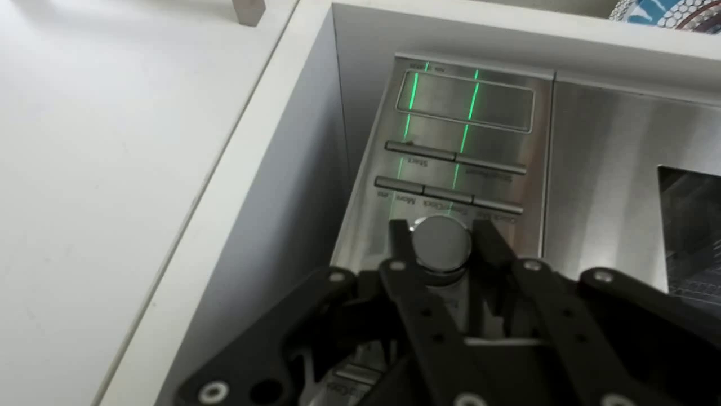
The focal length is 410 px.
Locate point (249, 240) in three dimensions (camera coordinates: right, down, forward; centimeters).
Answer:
(-5.3, 1.7, 19.2)

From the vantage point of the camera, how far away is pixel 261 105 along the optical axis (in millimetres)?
205

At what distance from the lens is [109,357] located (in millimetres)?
149

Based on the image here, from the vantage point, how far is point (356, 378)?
0.156 meters

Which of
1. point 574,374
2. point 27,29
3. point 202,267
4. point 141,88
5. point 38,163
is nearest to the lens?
point 574,374

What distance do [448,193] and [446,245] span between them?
0.037m

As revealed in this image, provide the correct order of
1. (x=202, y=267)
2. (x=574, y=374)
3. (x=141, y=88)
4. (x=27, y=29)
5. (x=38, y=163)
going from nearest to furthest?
1. (x=574, y=374)
2. (x=202, y=267)
3. (x=38, y=163)
4. (x=141, y=88)
5. (x=27, y=29)

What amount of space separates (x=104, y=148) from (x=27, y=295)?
0.231 ft

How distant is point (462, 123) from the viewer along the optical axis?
8.34 inches

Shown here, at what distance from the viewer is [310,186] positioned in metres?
0.268

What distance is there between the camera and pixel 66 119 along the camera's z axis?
20.1 cm

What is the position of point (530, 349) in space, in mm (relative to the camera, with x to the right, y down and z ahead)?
(38, 33, 95)

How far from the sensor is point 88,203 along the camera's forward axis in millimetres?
179

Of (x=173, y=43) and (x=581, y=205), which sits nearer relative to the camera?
(x=581, y=205)

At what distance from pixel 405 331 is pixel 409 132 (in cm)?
13.7

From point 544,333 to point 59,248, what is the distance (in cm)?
18.2

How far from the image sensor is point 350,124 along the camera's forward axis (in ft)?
1.046

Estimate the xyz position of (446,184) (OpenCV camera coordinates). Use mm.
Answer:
(39, -10, 196)

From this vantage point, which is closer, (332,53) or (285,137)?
(285,137)

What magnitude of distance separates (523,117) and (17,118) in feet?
0.824

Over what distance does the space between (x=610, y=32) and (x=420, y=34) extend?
0.101 m

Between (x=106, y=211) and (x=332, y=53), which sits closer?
(x=106, y=211)

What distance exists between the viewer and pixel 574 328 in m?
0.092
